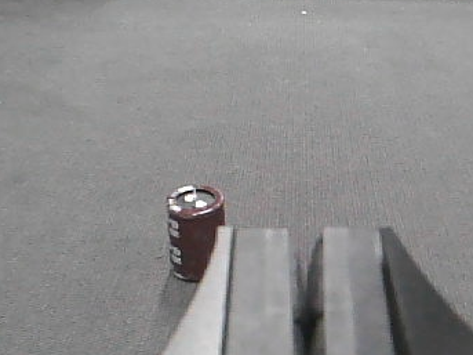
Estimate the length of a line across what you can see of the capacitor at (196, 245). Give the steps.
Physical size ≈ 5.1 cm
Opposite edges: (196, 185), (196, 281)
Size in pixels = 281 − 185 = 96 px
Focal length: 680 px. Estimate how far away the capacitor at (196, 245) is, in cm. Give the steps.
Depth = focal length × physical size / size in pixels = 680 × 5.1 / 96 = 36.1 cm
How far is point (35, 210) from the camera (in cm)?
42.5
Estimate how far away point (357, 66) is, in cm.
65.6
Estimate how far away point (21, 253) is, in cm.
38.7
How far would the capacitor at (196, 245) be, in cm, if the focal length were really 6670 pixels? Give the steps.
Depth = focal length × physical size / size in pixels = 6670 × 5.1 / 96 = 354.3 cm
